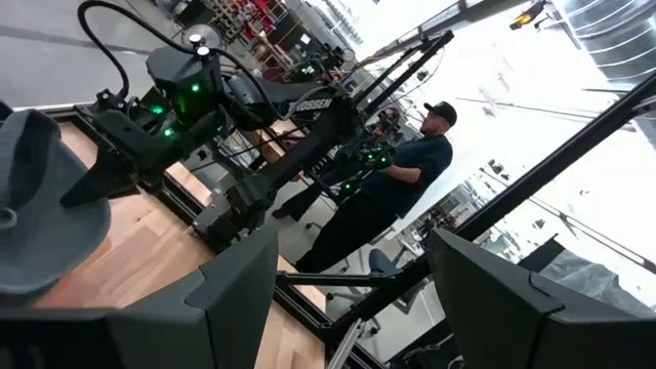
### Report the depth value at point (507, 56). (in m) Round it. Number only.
3.4

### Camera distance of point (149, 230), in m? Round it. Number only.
0.6

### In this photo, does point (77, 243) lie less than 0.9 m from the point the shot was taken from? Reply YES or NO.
YES.

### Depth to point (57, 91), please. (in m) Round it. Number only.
2.2

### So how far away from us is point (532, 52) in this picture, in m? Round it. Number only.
3.0

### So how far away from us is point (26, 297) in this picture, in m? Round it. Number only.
0.4

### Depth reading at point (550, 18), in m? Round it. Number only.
2.6

